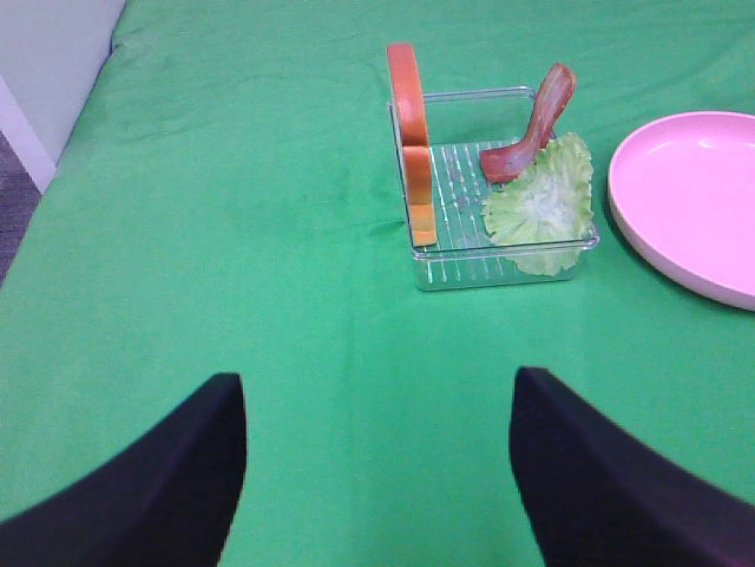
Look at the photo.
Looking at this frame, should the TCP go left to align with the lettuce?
no
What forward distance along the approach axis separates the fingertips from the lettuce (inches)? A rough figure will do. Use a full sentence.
Counting only the direction the gripper points, the lettuce is ahead of the jaw tips by 14 inches.
